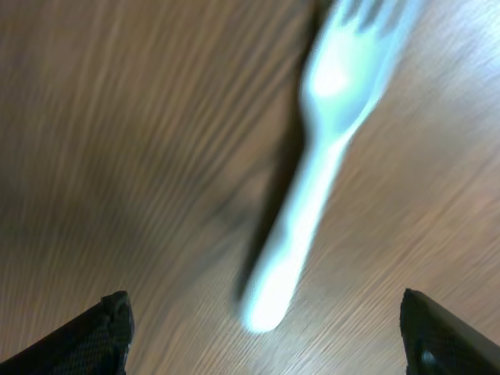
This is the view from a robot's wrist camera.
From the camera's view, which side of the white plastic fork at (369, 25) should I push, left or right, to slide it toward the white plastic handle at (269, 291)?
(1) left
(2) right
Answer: (2)
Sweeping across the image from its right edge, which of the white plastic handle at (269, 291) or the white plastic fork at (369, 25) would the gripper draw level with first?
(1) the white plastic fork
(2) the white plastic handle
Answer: (1)
